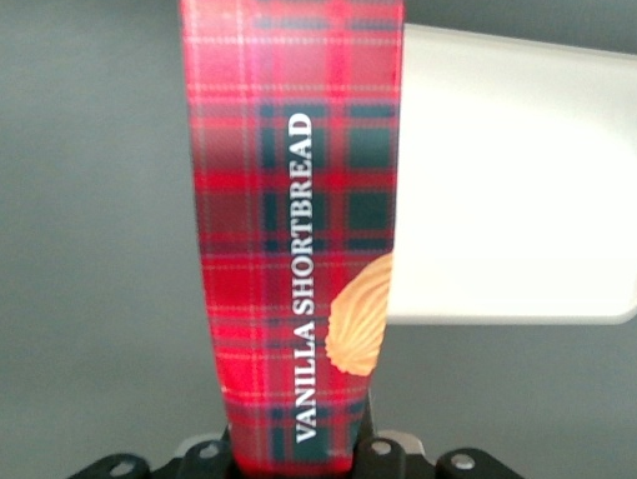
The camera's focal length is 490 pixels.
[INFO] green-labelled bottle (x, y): not in this picture
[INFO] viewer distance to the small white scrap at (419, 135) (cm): can't see any small white scrap
[INFO] camera depth of the box at (291, 194) (cm): 8.4
